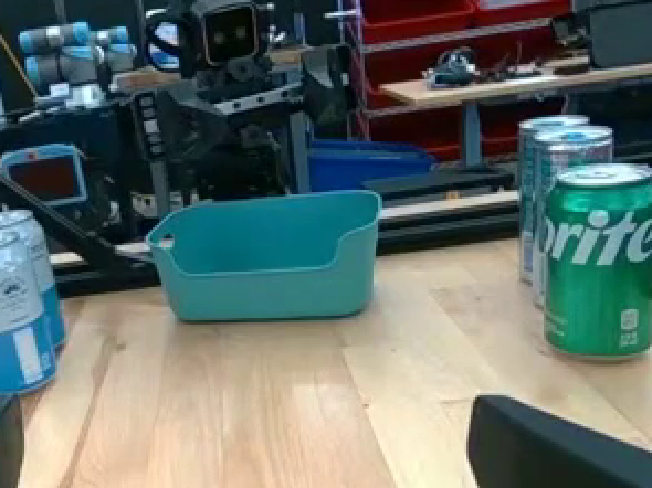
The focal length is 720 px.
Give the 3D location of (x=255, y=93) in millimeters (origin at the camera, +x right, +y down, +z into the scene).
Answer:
(-59, -121, 587)

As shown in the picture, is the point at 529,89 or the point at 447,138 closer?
the point at 529,89

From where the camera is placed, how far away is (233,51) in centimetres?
59.6

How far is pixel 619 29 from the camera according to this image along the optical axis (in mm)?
2729

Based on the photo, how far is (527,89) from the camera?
2.554 metres

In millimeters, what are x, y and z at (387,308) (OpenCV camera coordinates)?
(50, 56, 634)

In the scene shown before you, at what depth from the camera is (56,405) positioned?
0.500 m

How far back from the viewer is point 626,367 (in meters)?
0.506

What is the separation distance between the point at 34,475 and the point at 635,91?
9.261 feet

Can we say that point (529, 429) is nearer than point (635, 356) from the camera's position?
Yes

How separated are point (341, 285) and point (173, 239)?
18.1 cm

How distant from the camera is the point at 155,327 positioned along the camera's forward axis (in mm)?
636

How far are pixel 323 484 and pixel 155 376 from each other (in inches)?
7.75

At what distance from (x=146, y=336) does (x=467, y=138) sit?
2.273 meters

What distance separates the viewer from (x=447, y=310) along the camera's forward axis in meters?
0.625

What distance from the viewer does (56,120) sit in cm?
253.6

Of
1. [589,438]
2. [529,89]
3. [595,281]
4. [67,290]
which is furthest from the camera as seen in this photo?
[529,89]
